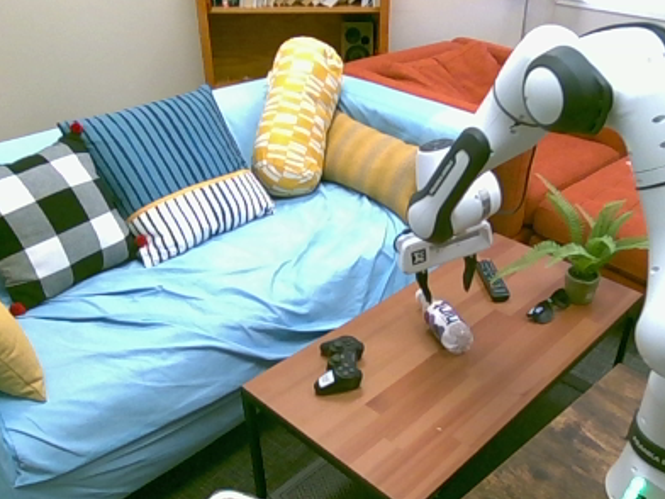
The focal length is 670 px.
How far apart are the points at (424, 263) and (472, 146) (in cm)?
37.4
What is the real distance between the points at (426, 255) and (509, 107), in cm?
43.0
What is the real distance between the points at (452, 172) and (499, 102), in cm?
13.3
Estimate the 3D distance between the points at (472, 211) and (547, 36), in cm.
33.9
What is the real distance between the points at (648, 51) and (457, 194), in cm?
35.2
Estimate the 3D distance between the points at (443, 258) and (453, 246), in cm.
3.1
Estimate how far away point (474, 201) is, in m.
1.153
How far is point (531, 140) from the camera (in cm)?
98.1
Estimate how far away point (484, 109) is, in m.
0.995
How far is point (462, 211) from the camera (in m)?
1.142
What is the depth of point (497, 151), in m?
0.994
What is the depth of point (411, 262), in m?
1.326
